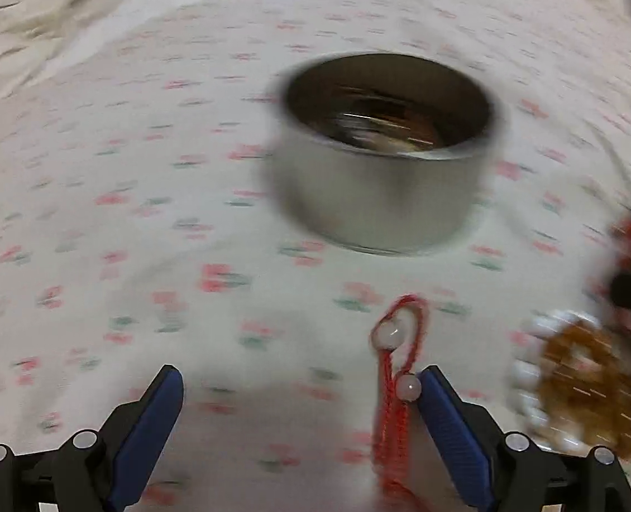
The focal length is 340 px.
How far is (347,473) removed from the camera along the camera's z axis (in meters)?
0.098

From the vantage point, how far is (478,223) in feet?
0.466

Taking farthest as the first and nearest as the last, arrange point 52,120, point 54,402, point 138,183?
point 52,120, point 138,183, point 54,402

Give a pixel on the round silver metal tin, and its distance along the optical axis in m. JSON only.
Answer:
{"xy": [382, 155], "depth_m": 0.102}

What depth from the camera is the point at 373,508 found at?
0.297 feet

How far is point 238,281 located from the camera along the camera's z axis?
5.32 inches

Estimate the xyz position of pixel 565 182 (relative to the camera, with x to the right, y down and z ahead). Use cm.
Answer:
(13.6, -4.2, 14.8)

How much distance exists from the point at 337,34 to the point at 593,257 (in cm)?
25.4

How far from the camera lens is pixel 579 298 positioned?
0.118 m

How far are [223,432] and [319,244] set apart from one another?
8.3 cm

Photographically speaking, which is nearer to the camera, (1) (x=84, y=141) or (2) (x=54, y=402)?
(2) (x=54, y=402)

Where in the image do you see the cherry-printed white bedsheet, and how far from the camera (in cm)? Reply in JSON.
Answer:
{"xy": [75, 261], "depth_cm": 14.9}

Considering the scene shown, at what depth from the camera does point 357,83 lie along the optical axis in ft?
0.541

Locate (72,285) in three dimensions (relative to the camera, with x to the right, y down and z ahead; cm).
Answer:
(-12.4, 1.3, 14.4)

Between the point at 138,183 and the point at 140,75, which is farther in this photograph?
the point at 140,75

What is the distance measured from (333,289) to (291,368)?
0.034 m

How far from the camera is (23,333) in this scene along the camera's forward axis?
0.129 metres

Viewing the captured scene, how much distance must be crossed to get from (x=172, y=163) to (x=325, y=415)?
5.77 inches

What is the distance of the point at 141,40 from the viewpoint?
302 millimetres
